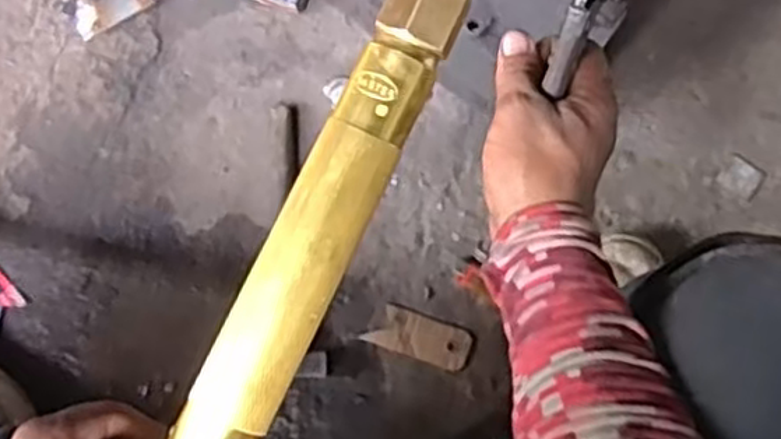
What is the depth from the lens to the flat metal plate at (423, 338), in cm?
83.2
